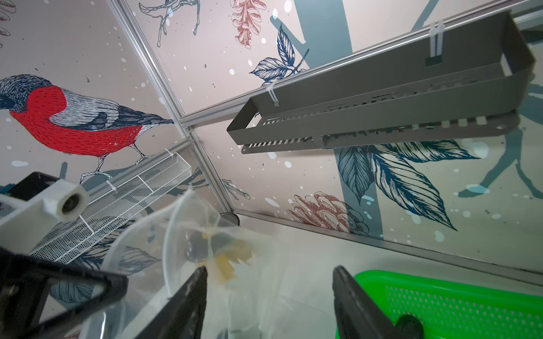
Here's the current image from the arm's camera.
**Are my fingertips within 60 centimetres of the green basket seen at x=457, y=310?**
Yes

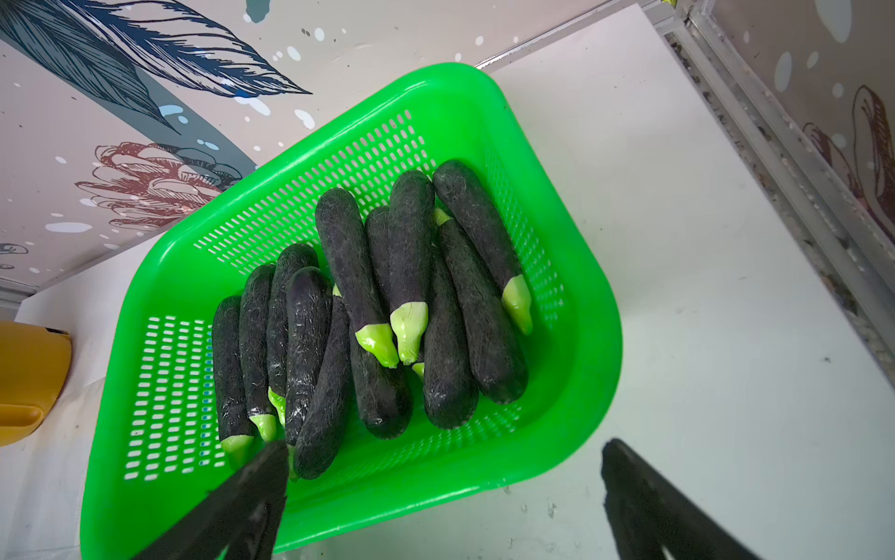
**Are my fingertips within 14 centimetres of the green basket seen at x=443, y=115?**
No

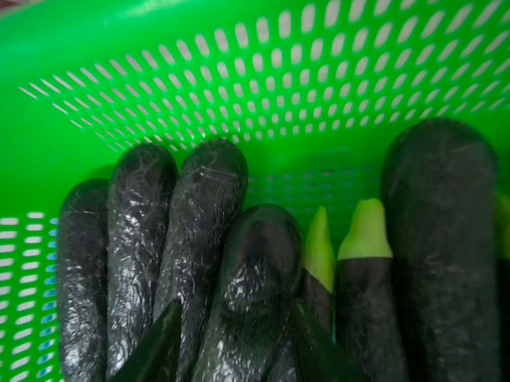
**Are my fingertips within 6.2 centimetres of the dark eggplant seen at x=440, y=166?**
No

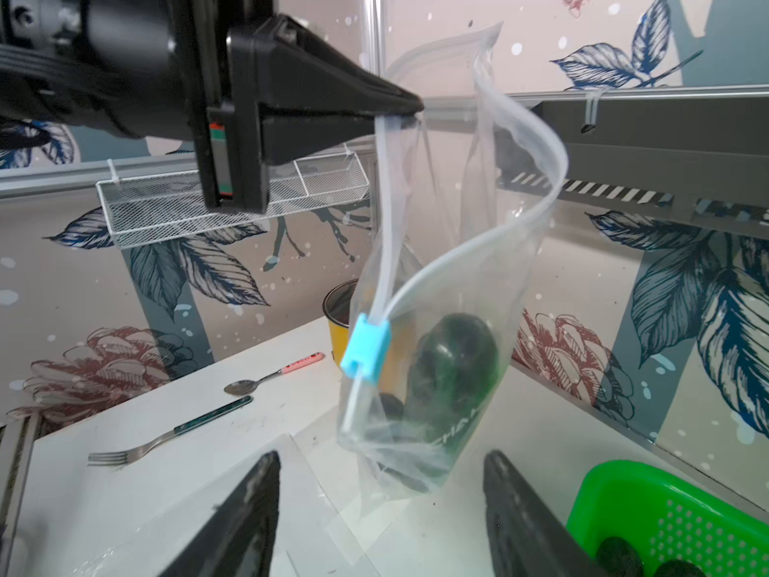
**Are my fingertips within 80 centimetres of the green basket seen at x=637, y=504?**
Yes

